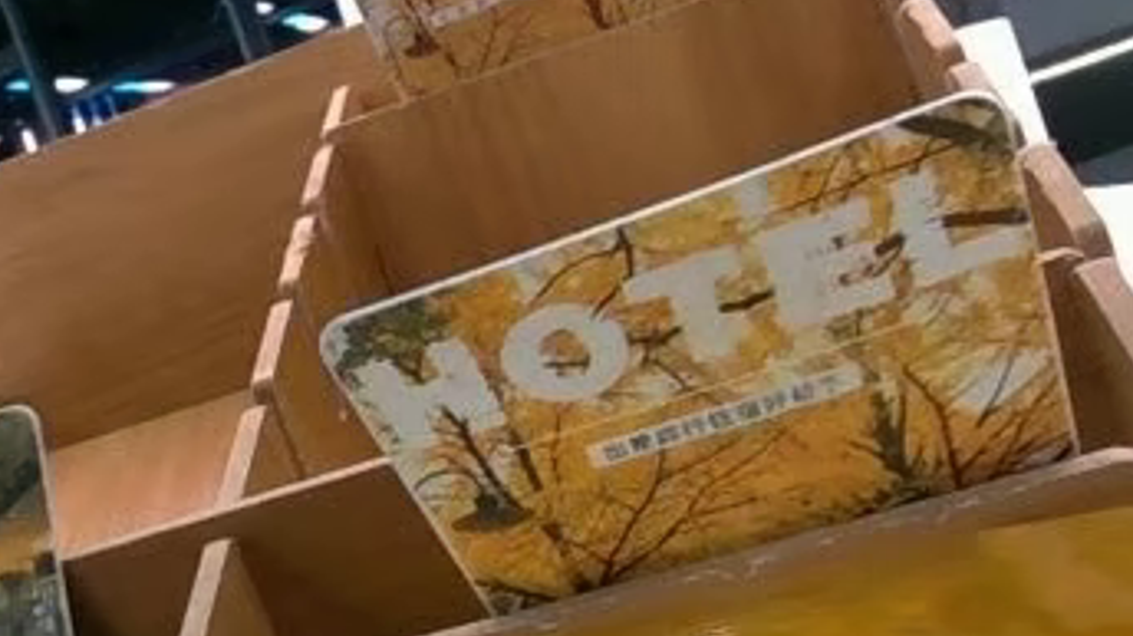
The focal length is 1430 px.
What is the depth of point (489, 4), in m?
0.242
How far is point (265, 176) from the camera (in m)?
0.285
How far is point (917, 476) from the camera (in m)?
0.123
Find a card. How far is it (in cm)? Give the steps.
Location: (759, 364)
Edges: (398, 462), (1038, 270)
Span in pixels = sqrt((1038 - 398)^2 + (462 - 270)^2) = 668 px
Actual span ≈ 5.3 cm
Distance from the camera = focal length * actual span / span in pixels = 1430 * 5.3 / 668 = 11.3 cm
